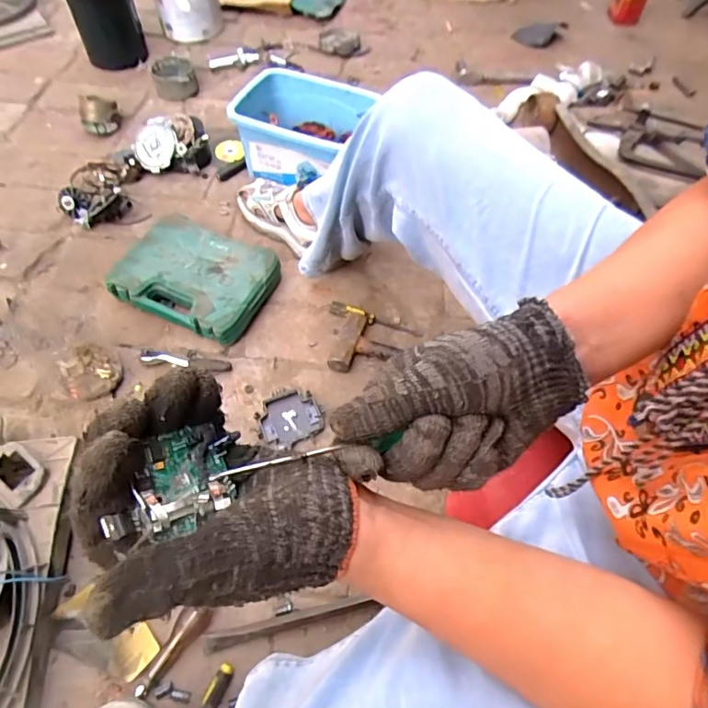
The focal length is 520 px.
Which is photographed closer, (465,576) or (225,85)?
(465,576)

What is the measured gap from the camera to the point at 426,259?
0.636 m

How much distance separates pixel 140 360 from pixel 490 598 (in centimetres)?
73.2

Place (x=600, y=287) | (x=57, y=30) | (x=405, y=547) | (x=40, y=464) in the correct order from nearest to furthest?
(x=405, y=547)
(x=600, y=287)
(x=40, y=464)
(x=57, y=30)

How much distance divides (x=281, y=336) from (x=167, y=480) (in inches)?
26.03

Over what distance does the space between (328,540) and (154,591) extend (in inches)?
2.86

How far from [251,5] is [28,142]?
0.816 metres

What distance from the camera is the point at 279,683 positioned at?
0.288m

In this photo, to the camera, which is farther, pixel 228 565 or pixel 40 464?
pixel 40 464

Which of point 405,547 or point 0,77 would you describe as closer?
point 405,547

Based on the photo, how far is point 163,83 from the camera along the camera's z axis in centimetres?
127.7

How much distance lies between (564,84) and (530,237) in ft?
3.260

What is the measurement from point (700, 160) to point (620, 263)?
889mm

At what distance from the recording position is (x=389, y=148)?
1.825ft

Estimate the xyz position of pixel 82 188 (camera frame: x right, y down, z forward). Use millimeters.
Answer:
(-559, -342, 1067)

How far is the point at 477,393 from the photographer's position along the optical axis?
0.260 m

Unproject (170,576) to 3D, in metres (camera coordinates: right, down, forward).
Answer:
(-0.068, 0.082, 0.192)

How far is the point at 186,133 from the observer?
1.091 metres

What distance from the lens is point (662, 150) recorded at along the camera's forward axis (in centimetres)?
102.5

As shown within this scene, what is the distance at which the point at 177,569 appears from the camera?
0.194m

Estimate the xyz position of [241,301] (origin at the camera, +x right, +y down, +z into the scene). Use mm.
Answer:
(-187, -88, 860)

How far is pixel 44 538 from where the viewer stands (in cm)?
65.3

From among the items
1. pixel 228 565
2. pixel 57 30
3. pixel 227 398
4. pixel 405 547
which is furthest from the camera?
pixel 57 30
